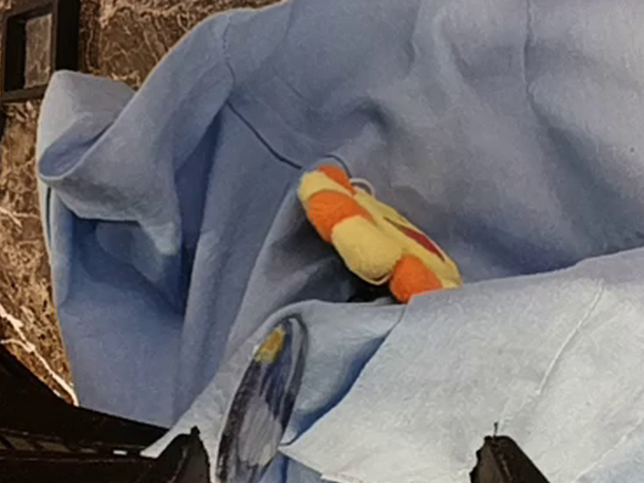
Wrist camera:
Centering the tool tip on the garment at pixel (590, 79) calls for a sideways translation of 105 millimetres right.
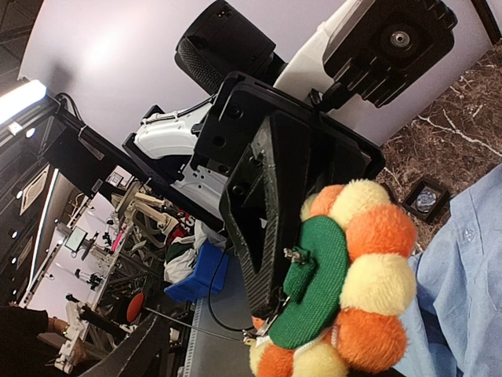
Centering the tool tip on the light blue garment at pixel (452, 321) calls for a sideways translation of 235 millimetres right.
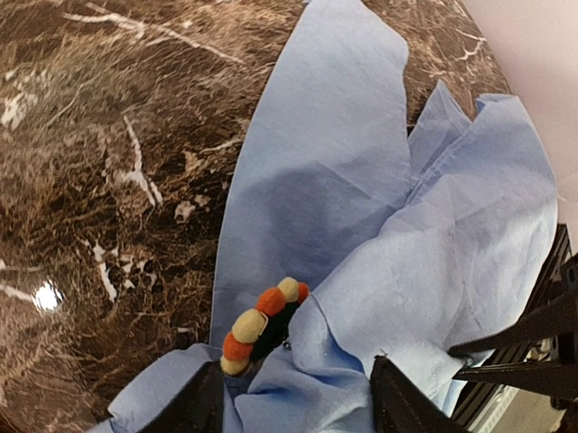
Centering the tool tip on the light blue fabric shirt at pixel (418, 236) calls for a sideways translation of 72 millimetres right.
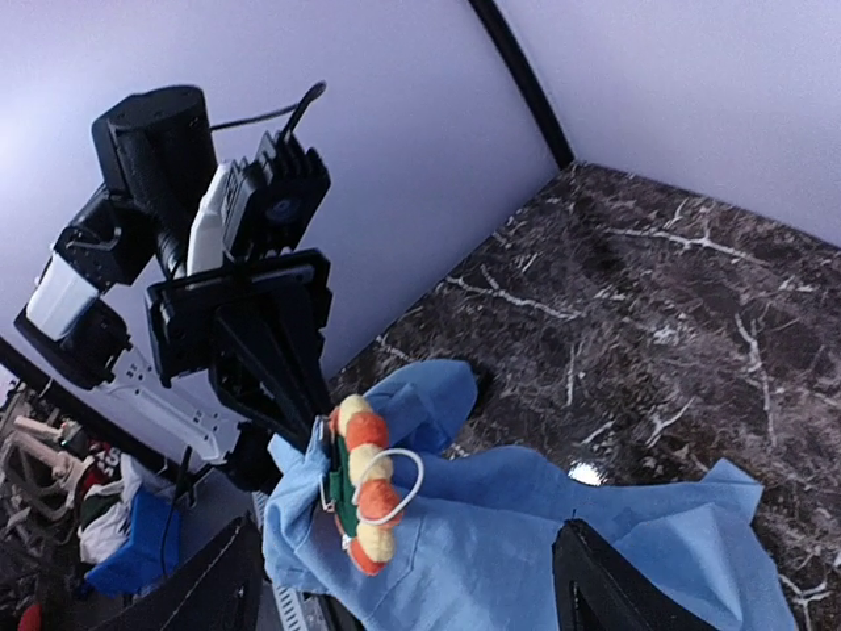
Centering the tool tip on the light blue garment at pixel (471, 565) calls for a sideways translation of 31 millimetres right.
